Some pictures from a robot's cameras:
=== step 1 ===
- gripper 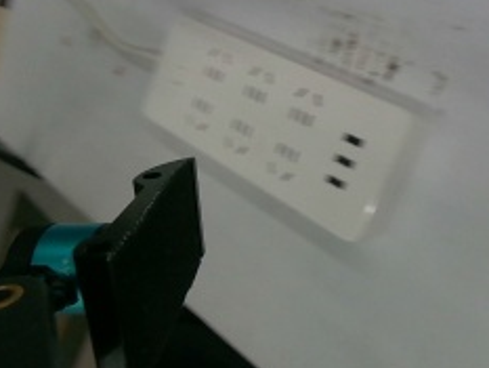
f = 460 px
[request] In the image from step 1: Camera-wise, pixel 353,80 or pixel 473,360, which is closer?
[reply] pixel 473,360
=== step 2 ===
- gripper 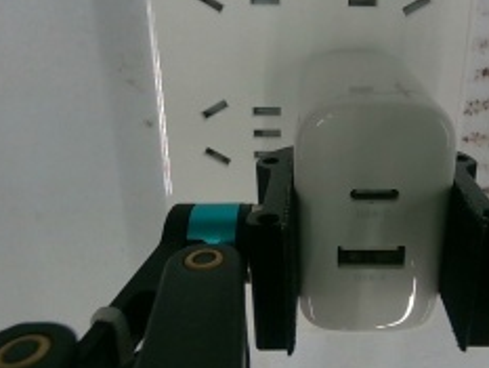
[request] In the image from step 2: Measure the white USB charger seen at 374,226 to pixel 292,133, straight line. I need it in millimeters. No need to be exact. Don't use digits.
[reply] forty-nine millimetres
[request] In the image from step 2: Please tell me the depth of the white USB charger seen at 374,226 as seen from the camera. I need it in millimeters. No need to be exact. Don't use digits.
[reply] eighty-eight millimetres
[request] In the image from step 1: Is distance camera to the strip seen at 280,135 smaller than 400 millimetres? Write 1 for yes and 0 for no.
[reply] 1
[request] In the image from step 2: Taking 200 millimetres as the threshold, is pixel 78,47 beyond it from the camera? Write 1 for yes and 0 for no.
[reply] 0
